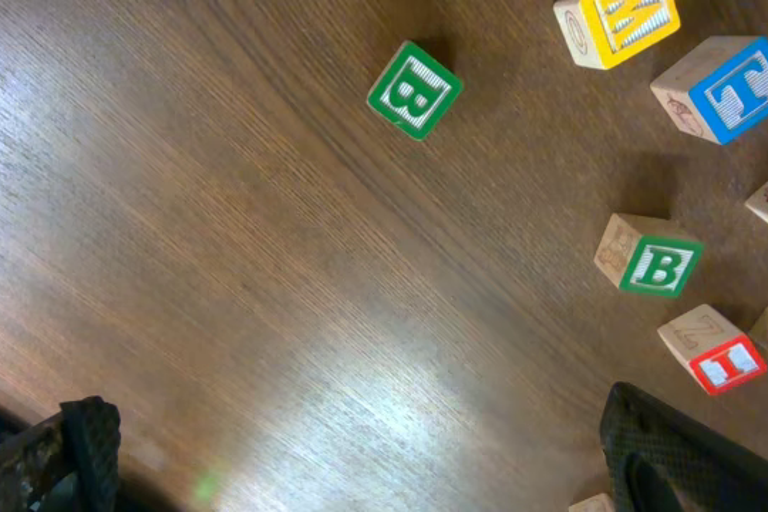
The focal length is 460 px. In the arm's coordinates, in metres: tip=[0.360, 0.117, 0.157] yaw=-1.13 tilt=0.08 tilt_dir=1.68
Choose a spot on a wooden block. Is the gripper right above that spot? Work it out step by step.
Wooden block: at (726, 86)
Where the gripper would land: (369, 192)
Offset right in the image: about 0.141 m
Offset up in the image: about 0.057 m
Image right, in the arm's axes = (cos(yaw), sin(yaw)) = (cos(-1.13), sin(-1.13)) = (0.427, -0.904)
Image up, in the arm's axes = (-sin(yaw), cos(yaw)) = (0.904, 0.427)
Move = offset right * image right + offset up * image up = 0.141 * (0.427, -0.904) + 0.057 * (0.904, 0.427) = (0.112, -0.103) m
Goal = tip + move = (0.360, 0.117) + (0.112, -0.103) = (0.472, 0.014) m
Length of the move = sqrt(0.112^2 + (-0.103)^2) = 0.152 m
Lined up (within 0.02 m)? 0.152 >= 0.02, so no
